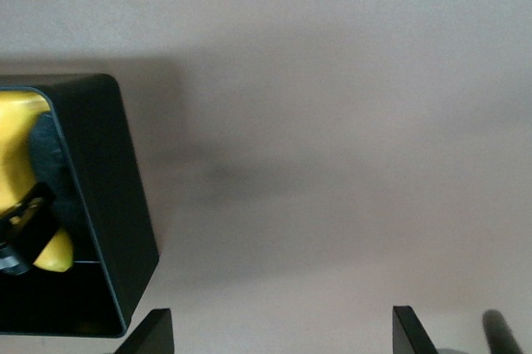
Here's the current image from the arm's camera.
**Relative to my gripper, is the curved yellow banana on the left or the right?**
Left.

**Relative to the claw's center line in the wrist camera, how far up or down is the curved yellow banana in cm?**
9.8 centimetres up.

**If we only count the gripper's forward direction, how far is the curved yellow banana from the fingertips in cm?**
13.3 centimetres.

